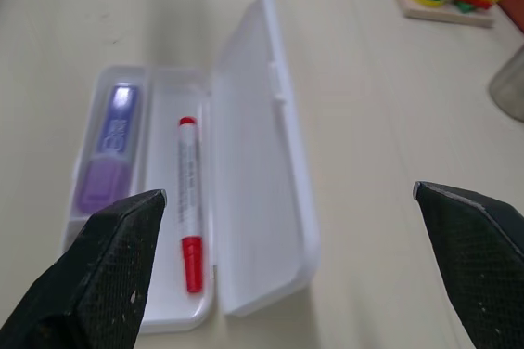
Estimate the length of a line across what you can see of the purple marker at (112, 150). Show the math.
Actual size ≈ 2.5 cm
Edge pixels: (95, 144), (132, 157)
Size in pixels = sqrt((132 - 95)^2 + (157 - 144)^2) = 39 px
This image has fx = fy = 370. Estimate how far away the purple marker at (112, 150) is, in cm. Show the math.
Distance = focal length * actual size / size in pixels = 370 * 2.5 / 39 = 23.7 cm
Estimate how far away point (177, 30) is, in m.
0.34
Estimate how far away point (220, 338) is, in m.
0.21
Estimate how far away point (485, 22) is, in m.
0.46
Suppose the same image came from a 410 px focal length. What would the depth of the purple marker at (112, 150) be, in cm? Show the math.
Distance = focal length * actual size / size in pixels = 410 * 2.5 / 39 = 26.3 cm
